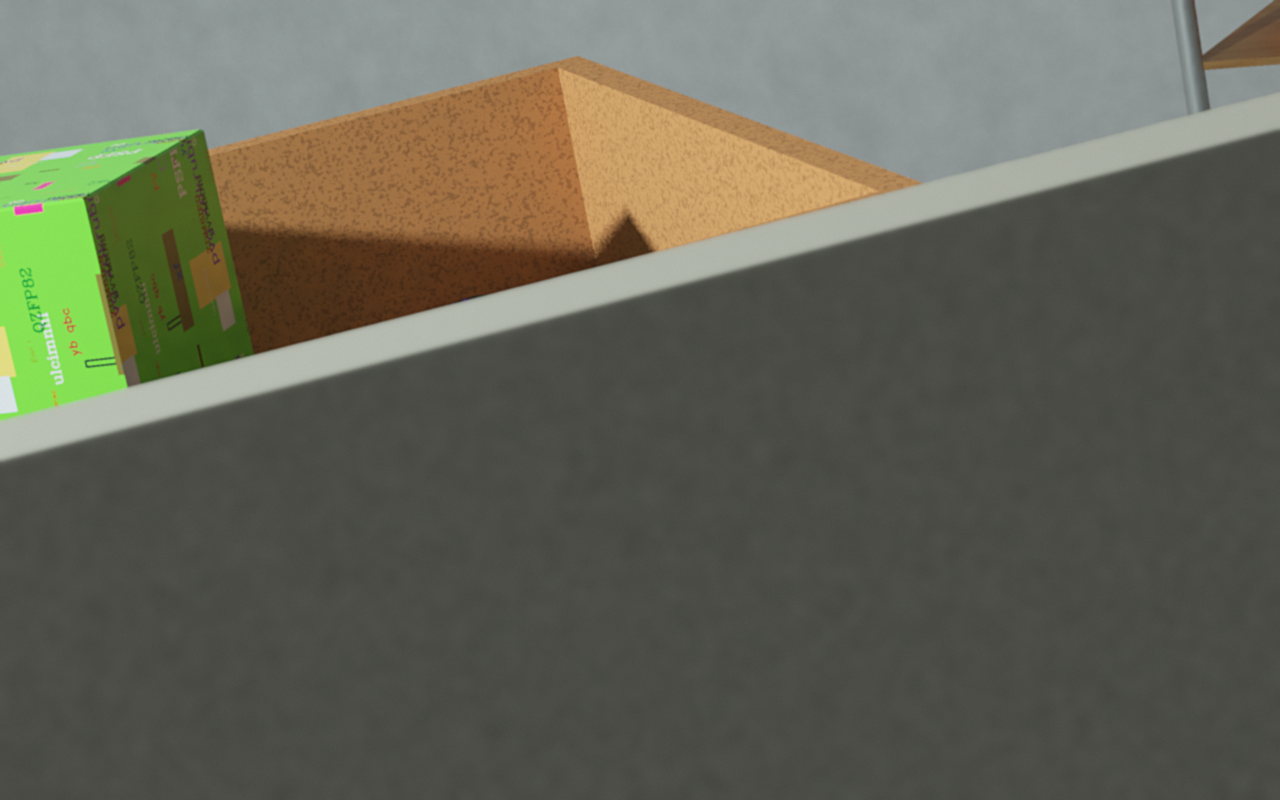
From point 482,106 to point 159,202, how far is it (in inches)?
7.46

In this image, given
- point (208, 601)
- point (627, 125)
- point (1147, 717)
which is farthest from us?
point (627, 125)

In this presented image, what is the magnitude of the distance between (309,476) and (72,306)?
1.854ft

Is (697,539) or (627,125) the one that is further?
(627,125)

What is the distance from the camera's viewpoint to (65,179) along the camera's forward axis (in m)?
1.05

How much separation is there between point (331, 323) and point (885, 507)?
73.6cm

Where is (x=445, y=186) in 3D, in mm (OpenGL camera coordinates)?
(-66, 72, -1224)

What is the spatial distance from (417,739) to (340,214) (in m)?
0.74

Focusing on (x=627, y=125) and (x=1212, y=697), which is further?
(x=627, y=125)

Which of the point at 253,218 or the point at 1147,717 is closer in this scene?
the point at 1147,717

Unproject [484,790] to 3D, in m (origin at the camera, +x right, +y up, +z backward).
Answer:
(-0.021, -0.053, -0.490)

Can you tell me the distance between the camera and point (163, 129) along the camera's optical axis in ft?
13.02

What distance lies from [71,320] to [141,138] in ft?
0.30

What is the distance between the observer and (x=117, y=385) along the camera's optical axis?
40.50 inches

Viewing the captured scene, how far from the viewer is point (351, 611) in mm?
479

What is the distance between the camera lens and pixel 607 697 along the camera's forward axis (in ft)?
1.62

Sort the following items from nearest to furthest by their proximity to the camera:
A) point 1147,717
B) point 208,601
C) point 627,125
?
point 208,601 < point 1147,717 < point 627,125

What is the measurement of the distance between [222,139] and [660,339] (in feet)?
11.46

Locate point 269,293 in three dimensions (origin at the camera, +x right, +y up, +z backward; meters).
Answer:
(-0.124, 0.036, -1.211)

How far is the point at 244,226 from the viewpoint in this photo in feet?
3.95

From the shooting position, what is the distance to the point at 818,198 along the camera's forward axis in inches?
40.14

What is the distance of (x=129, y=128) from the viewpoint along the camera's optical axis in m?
3.99

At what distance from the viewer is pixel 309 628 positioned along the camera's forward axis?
1.569 feet
